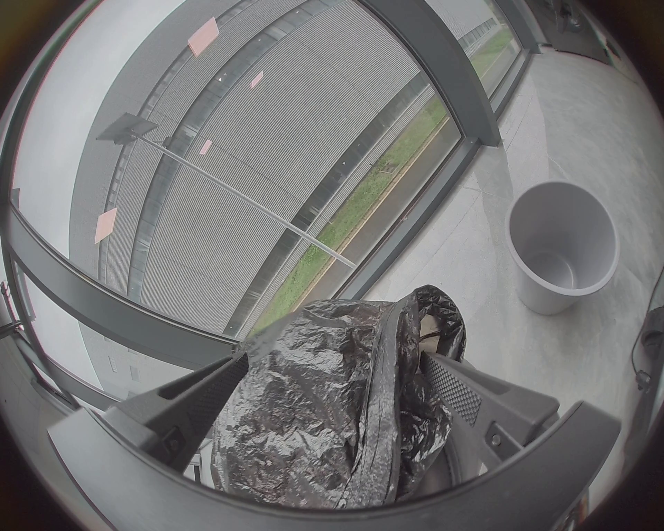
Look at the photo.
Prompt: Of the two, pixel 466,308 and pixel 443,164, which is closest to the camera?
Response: pixel 466,308

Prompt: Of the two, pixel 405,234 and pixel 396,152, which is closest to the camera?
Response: pixel 396,152

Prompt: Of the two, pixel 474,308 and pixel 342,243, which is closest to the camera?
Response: pixel 474,308

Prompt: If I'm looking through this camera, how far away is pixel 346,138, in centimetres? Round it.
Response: 49 cm

